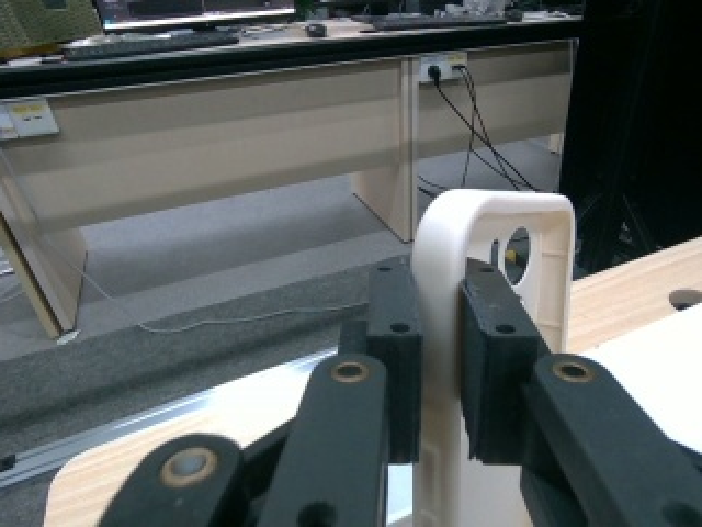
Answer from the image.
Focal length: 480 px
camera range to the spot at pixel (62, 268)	1.67 m.
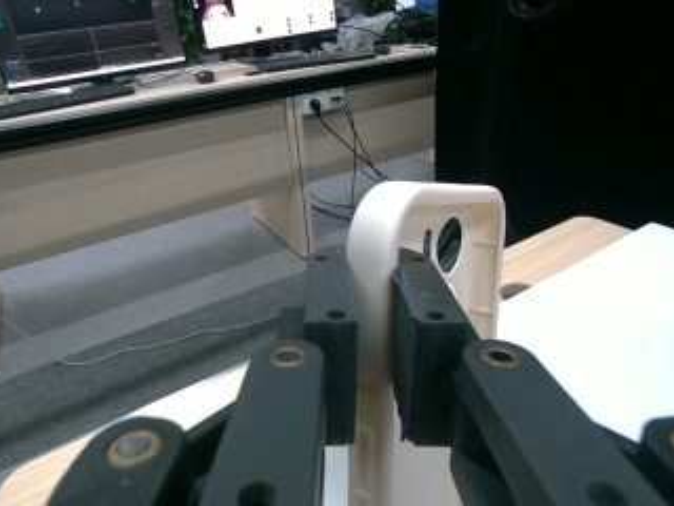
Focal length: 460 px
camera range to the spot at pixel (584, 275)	0.54 m.
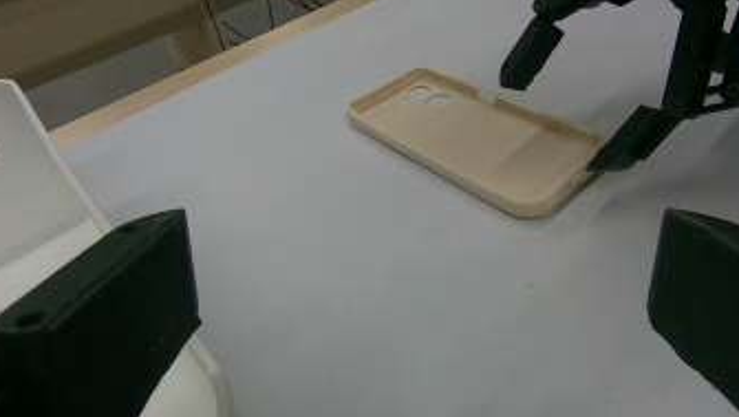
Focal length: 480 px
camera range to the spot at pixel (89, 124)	0.47 m.
